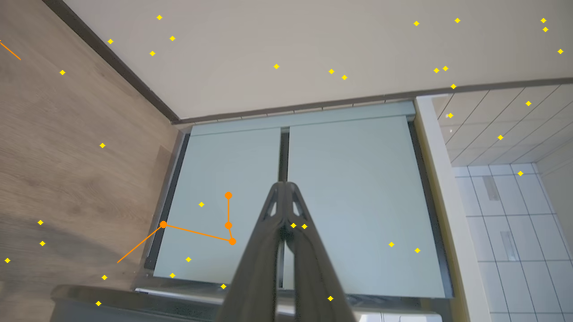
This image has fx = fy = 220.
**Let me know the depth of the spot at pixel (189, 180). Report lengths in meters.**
0.703 metres

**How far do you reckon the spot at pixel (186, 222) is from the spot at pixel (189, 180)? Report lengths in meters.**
0.131 metres

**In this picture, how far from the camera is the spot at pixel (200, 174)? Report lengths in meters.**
0.701 metres

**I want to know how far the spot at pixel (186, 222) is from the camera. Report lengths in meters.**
0.648 metres

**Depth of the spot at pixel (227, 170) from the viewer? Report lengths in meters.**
0.682 metres

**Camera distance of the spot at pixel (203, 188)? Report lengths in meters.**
0.677 metres

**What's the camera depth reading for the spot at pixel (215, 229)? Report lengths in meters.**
0.614 metres

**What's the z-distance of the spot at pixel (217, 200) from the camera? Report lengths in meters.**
0.648 metres

